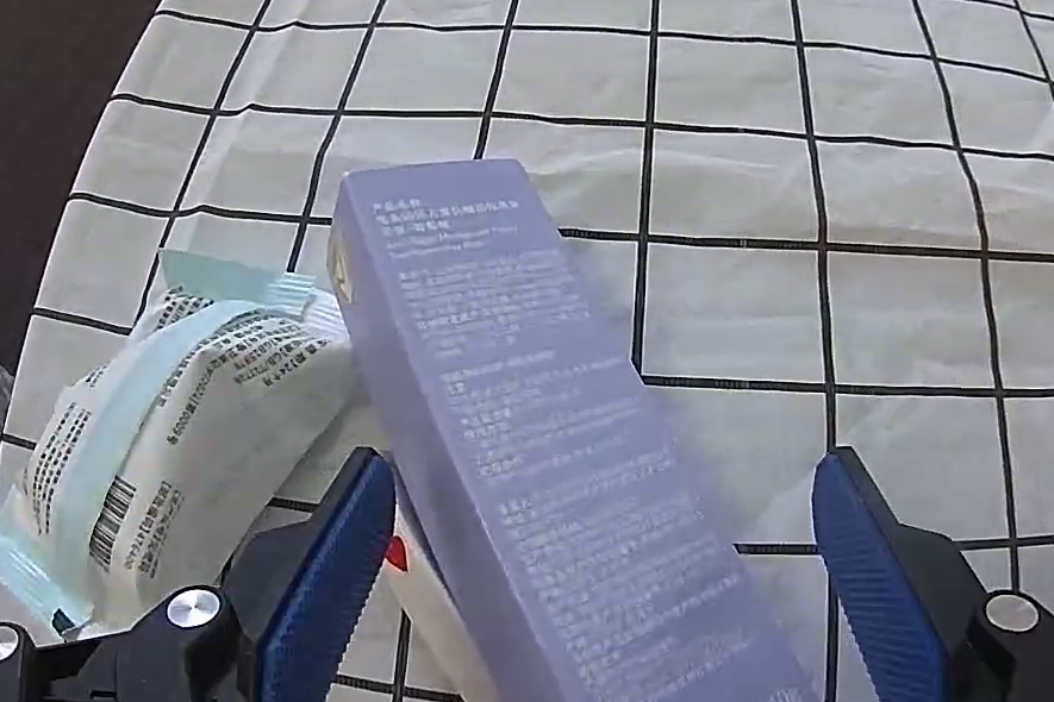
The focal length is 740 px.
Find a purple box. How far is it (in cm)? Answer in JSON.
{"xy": [648, 676], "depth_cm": 10.6}
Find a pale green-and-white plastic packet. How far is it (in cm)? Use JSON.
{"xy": [166, 450], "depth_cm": 12.8}
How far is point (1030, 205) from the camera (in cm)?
18.7
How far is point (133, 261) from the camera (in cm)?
18.5
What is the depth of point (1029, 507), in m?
0.15
